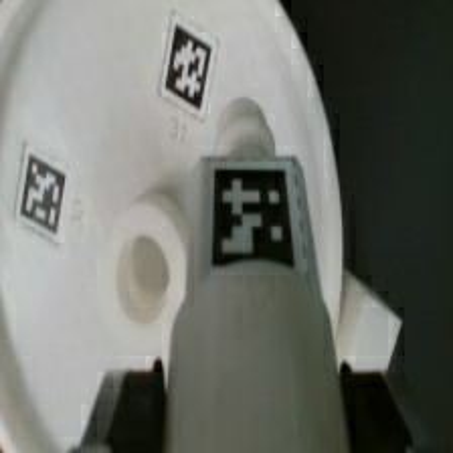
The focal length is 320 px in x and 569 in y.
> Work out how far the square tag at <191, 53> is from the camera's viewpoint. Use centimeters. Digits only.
17.3
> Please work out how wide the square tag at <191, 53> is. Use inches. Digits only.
1.1
